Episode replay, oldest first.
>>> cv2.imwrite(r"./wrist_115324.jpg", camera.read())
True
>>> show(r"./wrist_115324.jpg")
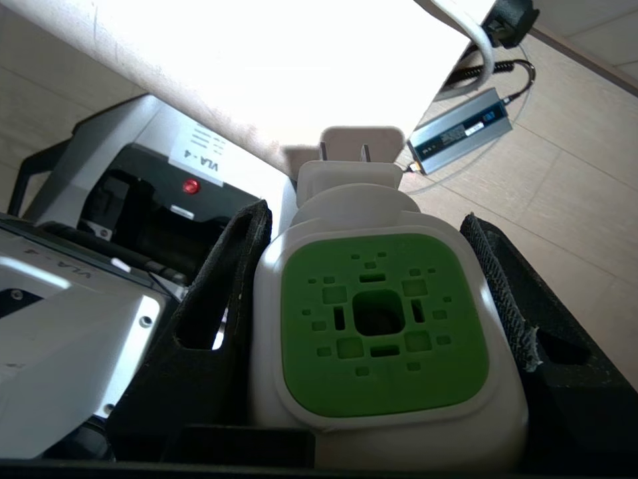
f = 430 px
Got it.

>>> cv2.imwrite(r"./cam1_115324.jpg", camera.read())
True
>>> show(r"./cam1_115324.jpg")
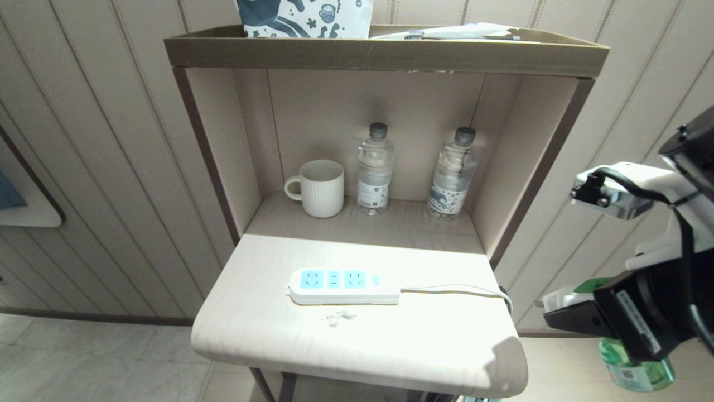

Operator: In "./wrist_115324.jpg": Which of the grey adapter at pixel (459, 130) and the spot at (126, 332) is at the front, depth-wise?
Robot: The spot at (126, 332)
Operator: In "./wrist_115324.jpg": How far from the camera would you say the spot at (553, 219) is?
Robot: 1.009 m
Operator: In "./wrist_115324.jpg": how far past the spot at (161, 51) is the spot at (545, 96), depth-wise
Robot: 0.707 m
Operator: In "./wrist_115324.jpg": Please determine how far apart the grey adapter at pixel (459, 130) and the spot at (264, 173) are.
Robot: 0.438 m
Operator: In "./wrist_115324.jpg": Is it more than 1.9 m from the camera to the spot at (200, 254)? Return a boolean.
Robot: False
